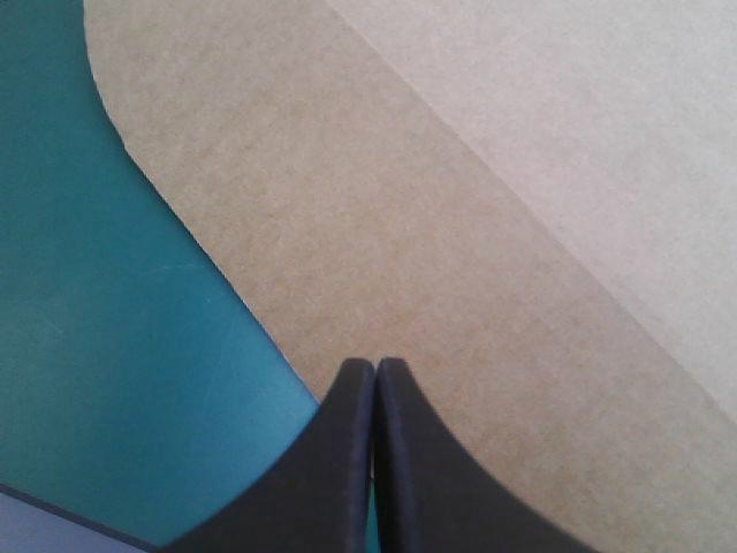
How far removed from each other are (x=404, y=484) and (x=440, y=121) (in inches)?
6.53

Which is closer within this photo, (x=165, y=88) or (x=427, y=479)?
(x=427, y=479)

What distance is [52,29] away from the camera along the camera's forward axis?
25.9 centimetres

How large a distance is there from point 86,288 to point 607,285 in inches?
7.60

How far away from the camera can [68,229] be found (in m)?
0.229

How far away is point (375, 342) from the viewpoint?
0.209m

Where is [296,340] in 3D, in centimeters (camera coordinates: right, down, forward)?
(-2.7, 3.5, 21.7)

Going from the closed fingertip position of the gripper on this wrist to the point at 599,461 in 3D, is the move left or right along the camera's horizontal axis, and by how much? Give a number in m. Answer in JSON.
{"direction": "right", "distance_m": 0.075}

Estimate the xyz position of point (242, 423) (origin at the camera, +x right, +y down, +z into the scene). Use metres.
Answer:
(-0.045, 0.062, 0.205)

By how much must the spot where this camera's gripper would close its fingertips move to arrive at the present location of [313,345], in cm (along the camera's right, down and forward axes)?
(-2.2, 0.4, 9.2)

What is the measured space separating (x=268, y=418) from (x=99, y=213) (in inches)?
4.25

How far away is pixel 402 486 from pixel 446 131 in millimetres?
164

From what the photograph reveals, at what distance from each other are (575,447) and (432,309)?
65 millimetres

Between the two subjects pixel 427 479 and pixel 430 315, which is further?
pixel 430 315

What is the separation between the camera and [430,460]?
0.081 metres

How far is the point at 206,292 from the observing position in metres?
0.220

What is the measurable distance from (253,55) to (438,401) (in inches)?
6.05

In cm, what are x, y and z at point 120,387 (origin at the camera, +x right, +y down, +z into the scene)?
(-9.0, 5.0, 21.0)

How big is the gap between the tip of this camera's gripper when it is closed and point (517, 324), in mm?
94

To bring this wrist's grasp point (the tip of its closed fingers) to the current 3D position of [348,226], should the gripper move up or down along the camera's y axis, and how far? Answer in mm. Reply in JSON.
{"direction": "up", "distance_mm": 41}

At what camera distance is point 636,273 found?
20.0cm

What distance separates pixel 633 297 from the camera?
19.7cm

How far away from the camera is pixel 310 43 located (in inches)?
9.04

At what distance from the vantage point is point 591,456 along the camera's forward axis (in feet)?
0.623
